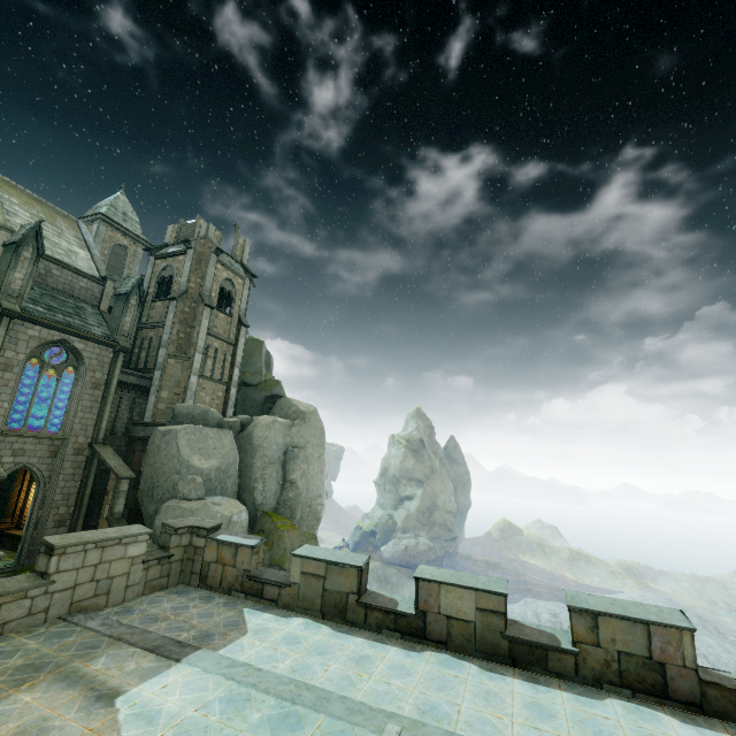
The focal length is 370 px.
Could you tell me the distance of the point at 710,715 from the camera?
283 inches

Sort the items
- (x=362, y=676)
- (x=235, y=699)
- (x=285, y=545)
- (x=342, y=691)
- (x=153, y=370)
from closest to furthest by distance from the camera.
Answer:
(x=235, y=699) → (x=342, y=691) → (x=362, y=676) → (x=285, y=545) → (x=153, y=370)

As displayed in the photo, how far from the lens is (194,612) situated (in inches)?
399

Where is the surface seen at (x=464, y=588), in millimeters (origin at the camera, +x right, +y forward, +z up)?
(2412, 9242, -5531)

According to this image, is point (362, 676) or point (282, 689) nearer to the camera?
point (282, 689)

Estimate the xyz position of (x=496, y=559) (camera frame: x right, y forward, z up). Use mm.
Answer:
(24587, 70562, -36715)

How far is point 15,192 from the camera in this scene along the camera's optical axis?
25469 mm

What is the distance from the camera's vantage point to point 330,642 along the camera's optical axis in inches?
356

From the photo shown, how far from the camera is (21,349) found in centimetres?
1928

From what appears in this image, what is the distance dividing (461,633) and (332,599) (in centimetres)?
354

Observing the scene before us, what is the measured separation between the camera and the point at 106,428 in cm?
2350

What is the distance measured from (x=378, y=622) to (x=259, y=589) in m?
3.89

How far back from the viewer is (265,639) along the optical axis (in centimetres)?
891

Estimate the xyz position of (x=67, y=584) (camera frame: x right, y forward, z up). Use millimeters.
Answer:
(-7476, 9148, -5389)

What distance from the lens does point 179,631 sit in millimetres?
8992

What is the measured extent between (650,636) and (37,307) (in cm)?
2868

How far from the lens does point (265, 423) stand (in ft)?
88.7

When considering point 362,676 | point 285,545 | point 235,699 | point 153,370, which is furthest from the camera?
point 153,370

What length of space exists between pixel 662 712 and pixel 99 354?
93.4ft

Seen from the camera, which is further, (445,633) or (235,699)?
(445,633)

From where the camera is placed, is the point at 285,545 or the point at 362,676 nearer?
the point at 362,676

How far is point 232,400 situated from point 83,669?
24009 millimetres

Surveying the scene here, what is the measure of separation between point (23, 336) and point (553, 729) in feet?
86.2
